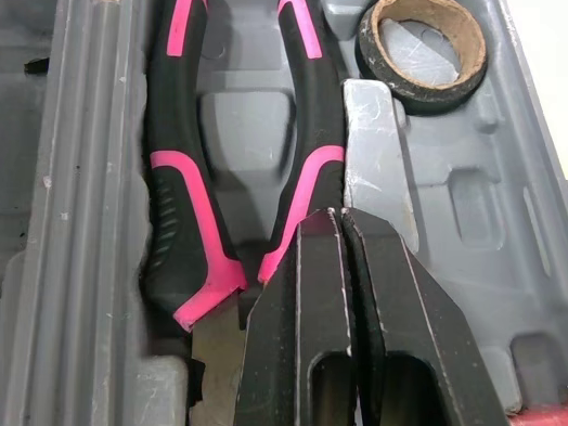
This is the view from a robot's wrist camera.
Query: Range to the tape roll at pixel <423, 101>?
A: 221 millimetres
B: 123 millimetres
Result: B
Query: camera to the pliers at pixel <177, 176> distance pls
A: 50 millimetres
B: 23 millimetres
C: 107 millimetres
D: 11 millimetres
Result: C
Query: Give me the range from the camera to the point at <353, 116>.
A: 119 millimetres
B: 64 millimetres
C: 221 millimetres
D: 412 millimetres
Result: A
